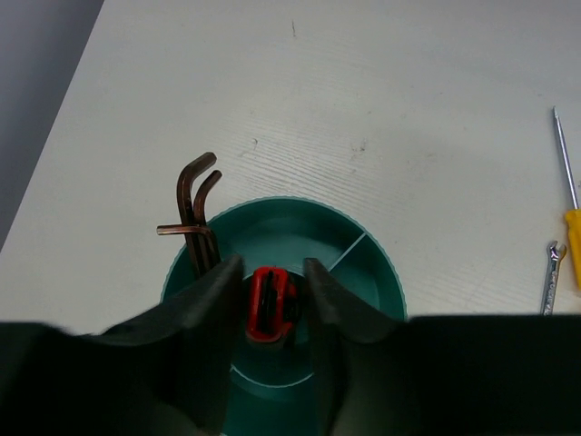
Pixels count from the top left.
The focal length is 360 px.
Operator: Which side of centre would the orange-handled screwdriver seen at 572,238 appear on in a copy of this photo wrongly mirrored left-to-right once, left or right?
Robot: Left.
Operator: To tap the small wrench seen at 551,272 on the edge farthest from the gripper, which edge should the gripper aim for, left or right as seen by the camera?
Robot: Right.
